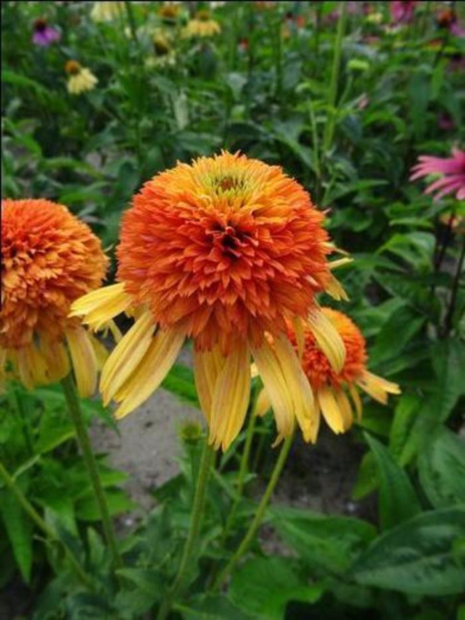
- point-to-point distance the plant stalk @ column 91, row 466–the dense orange florets @ column 223, row 248 (cm): 11
- measured depth of the dense orange florets @ column 223, row 248 (cm): 27
- distance camera to the plant stalk @ column 91, row 466 (cm): 35
- the spot at column 392, row 487 distance from viewpoint (cm): 44
- the spot at column 22, row 276 observed depth (cm): 33
- camera range to the spot at column 464, row 467 (cm): 41
